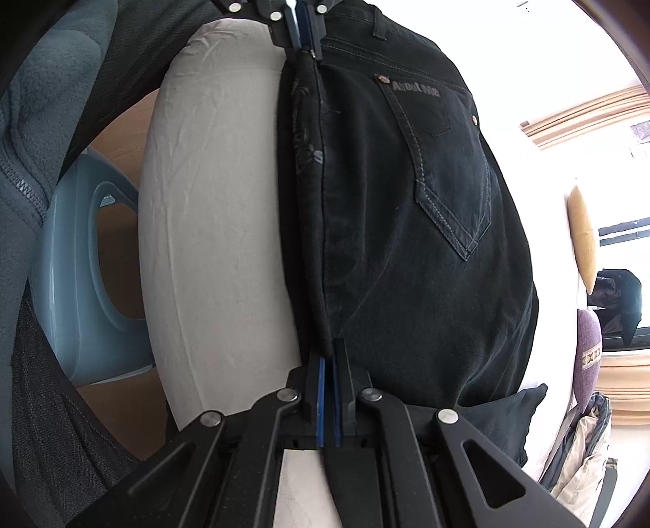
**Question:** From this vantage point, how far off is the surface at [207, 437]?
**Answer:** 0.057 m.

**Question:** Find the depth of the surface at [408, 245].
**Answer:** 0.141 m.

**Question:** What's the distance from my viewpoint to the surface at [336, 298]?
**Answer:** 0.125 m.

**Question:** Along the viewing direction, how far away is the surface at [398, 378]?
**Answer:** 0.136 m.

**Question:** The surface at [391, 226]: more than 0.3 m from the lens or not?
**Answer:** No.

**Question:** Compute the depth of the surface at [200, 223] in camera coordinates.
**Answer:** 0.121 m.

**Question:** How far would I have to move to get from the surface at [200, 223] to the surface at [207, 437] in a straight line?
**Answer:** 0.106 m.

